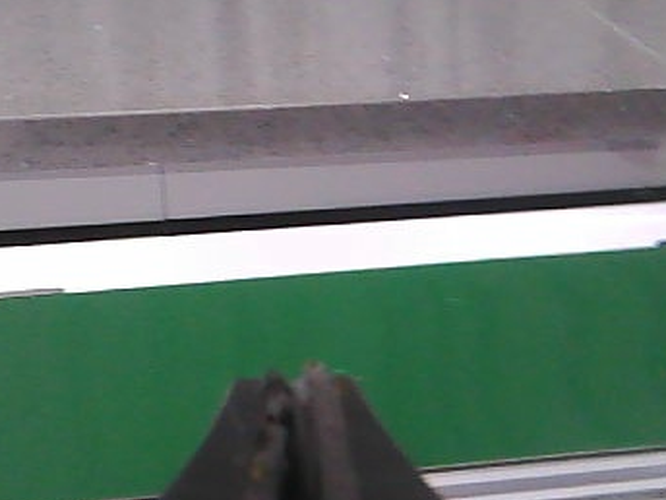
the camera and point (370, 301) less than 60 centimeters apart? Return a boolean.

True

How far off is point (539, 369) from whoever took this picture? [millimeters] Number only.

434

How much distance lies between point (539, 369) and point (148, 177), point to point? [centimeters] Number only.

32.8

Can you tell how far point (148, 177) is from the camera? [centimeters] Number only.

65.3

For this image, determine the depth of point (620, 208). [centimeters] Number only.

71.9

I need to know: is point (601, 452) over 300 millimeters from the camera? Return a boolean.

True

